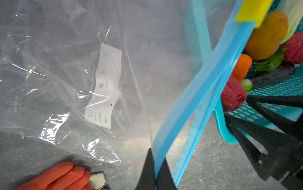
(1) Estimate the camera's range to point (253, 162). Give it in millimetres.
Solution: ~136 millimetres
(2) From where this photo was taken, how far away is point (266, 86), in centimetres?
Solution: ~25.7 centimetres
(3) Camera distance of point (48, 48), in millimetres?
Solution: ~195 millimetres
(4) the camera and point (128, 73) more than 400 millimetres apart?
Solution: no
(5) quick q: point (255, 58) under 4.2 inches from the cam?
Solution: no
